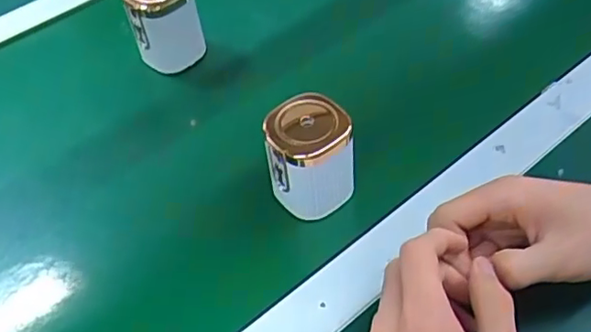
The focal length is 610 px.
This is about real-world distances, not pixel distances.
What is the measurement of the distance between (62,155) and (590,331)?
0.424m

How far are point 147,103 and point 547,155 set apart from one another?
0.353 m

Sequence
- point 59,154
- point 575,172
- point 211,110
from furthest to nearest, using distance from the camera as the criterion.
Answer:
point 211,110
point 59,154
point 575,172

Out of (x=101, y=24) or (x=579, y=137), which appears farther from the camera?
(x=101, y=24)

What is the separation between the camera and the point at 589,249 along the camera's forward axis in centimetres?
34.5

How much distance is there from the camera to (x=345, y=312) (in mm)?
393

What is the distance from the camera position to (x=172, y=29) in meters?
0.534

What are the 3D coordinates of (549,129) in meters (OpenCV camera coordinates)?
(0.201, -0.029, 0.477)

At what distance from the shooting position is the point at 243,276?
1.843ft

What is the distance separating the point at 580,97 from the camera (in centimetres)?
49.8

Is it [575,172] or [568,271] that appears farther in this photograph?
[575,172]

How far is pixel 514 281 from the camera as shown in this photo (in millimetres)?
342

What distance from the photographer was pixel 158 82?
56.5 centimetres

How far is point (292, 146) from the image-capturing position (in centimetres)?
39.5

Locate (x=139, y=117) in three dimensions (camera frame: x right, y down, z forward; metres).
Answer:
(-0.147, -0.046, 0.581)

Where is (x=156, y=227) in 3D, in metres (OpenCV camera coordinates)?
(-0.116, 0.051, 0.513)

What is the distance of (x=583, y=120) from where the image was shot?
1.587 ft

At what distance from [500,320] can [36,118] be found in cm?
43.5

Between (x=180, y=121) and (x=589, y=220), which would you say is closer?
(x=589, y=220)

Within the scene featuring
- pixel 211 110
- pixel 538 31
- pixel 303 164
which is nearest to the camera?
pixel 303 164

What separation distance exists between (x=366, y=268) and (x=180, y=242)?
18.6cm

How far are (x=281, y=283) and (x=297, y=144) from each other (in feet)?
0.733

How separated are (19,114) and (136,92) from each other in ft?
0.337
